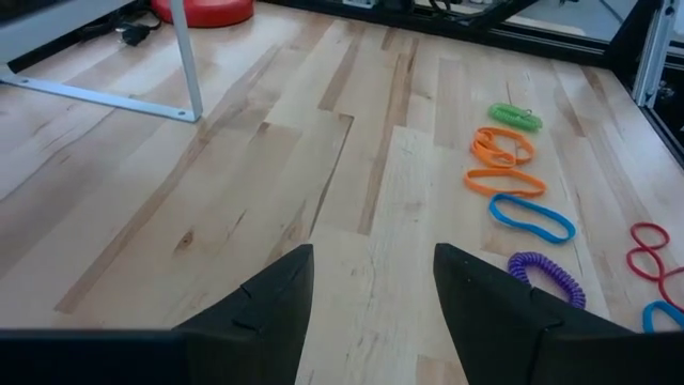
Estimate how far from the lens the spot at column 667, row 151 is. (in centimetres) 40.0 centimetres
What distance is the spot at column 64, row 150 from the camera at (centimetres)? 29.8 centimetres
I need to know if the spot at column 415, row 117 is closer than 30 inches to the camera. yes
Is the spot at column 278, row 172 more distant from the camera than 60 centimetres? no
